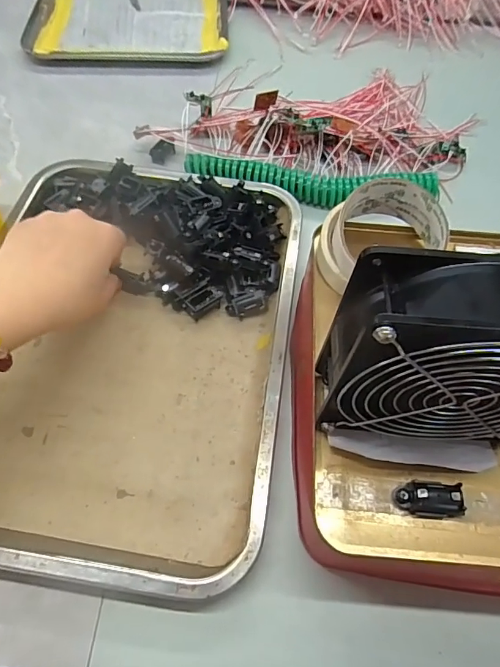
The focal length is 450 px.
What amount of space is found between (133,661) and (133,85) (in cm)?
57.3

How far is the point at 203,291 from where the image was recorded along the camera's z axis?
0.377 m

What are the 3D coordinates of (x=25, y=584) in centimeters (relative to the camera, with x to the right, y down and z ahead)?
(-13.9, 15.4, 28.3)

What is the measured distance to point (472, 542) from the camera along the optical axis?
24.5 centimetres

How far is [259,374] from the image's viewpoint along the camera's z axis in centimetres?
35.6

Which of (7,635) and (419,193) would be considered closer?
(7,635)

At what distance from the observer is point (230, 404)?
0.344 metres

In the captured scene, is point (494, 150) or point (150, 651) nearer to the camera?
point (150, 651)

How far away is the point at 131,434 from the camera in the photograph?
32.7 centimetres

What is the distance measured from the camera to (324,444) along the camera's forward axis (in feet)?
0.885

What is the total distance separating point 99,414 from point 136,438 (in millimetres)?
34

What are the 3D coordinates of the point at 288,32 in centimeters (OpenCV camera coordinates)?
(5.3, -41.6, 61.6)

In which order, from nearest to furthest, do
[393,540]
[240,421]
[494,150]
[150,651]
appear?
[393,540] → [150,651] → [240,421] → [494,150]

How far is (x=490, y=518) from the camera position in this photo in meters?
0.251

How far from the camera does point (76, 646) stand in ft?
0.878

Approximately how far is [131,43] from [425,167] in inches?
16.29

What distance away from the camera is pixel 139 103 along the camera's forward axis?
537 millimetres

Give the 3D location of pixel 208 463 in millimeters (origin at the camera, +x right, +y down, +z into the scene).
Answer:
(-29, 91, 321)

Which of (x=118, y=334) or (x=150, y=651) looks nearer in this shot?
(x=150, y=651)

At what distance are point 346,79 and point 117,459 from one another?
1.738 ft

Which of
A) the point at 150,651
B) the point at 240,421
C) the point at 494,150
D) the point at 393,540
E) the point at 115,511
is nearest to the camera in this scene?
the point at 393,540

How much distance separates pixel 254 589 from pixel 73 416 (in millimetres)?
171

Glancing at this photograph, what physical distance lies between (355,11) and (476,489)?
2.097 ft
